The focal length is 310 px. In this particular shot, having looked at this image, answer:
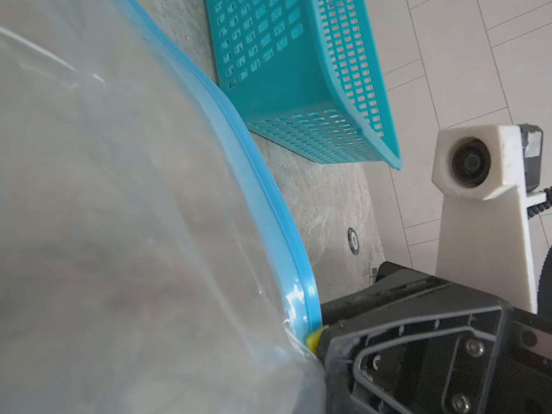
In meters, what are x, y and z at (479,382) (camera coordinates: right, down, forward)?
(0.080, 0.065, 0.111)

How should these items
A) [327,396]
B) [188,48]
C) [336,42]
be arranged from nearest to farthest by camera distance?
[327,396] → [188,48] → [336,42]

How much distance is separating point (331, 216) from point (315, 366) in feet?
1.08

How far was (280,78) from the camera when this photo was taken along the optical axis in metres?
0.21

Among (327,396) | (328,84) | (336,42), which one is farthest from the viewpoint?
(336,42)

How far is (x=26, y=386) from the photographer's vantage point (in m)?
0.13

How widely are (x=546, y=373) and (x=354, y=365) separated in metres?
0.08

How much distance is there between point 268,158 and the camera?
1.008 ft

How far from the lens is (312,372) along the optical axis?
0.09 metres

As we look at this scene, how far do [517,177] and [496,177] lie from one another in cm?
1.2

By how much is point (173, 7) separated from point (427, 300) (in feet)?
0.82

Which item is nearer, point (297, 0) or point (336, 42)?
point (297, 0)

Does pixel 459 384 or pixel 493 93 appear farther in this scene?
pixel 493 93

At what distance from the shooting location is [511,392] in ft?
0.36

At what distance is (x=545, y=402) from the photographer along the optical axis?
0.10m

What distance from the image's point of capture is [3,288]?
0.13 m

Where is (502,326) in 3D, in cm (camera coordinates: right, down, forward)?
(9.2, 4.5, 11.3)

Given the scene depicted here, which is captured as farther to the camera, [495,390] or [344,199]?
[344,199]

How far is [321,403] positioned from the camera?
7.9cm

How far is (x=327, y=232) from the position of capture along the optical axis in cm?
38.8

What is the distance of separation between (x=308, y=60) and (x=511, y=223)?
0.470ft

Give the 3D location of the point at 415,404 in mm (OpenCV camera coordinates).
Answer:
(57, 75, 119)

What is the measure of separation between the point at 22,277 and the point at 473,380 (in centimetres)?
17.7
